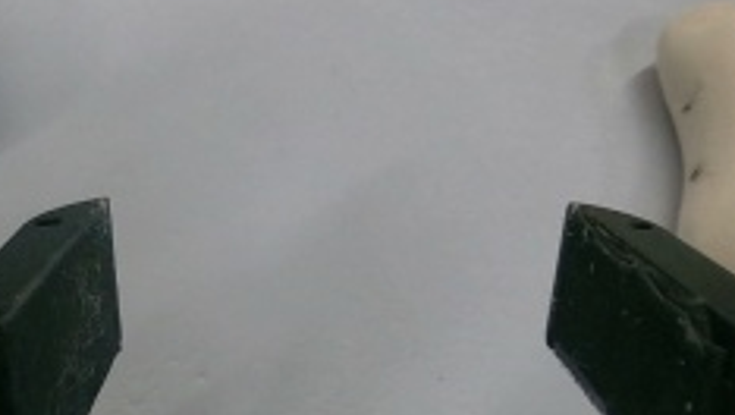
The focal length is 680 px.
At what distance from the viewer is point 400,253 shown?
176 mm

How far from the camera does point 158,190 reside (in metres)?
0.171

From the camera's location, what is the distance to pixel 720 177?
179 mm

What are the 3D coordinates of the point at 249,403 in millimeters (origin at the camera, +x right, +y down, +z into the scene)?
(-27, 45, 150)

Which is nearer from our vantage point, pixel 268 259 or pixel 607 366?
pixel 607 366

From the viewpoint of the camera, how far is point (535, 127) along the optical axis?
20.5 cm

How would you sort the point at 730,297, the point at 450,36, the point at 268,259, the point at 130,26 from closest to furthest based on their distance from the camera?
1. the point at 730,297
2. the point at 268,259
3. the point at 130,26
4. the point at 450,36

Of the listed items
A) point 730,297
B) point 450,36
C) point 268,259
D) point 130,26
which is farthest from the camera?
point 450,36

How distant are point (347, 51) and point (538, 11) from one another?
6.6 cm

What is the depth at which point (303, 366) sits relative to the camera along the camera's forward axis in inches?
6.17

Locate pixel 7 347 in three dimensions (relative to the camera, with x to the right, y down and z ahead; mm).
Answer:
(-38, 15, 68)

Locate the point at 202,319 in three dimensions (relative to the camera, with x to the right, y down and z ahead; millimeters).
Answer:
(-39, 26, 157)

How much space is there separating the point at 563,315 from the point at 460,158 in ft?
0.294

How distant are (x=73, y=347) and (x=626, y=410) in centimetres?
7.3

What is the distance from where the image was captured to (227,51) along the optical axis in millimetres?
196

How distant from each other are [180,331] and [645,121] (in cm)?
15.0

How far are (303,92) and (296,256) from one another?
1.99 inches

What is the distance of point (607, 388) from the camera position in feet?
0.315

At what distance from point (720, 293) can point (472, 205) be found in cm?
10.6

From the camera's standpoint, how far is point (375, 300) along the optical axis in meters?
0.169

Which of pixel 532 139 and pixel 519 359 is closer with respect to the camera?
pixel 519 359

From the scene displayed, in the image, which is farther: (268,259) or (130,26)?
(130,26)

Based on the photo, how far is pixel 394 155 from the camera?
0.191 metres
